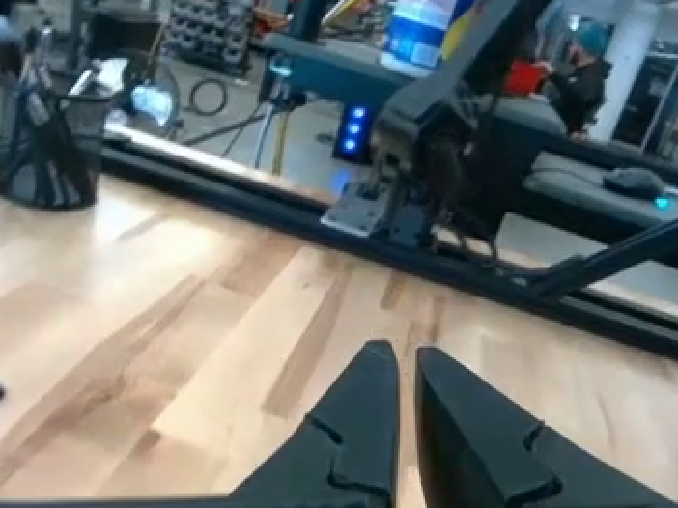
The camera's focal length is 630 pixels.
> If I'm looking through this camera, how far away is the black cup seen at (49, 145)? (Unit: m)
0.513 meters or so.
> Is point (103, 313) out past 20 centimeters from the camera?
yes
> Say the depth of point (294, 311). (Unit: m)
0.471 meters or so.
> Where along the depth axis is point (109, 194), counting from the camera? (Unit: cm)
58.8 centimeters, roughly.
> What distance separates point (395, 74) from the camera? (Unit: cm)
That's 87.0 centimeters.
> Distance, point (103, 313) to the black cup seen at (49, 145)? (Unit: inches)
Around 7.4 inches, point to point.
